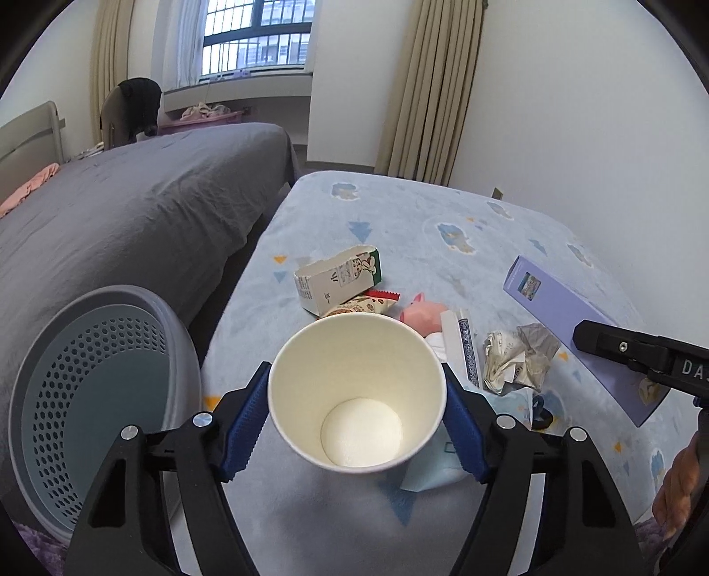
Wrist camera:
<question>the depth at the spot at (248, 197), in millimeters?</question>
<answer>738 mm</answer>
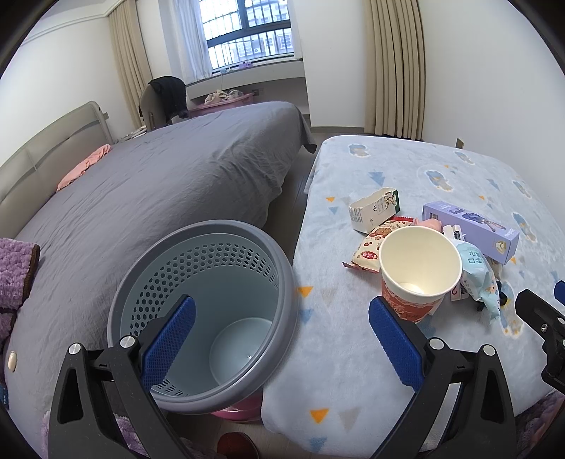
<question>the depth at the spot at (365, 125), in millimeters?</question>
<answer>1664 mm</answer>
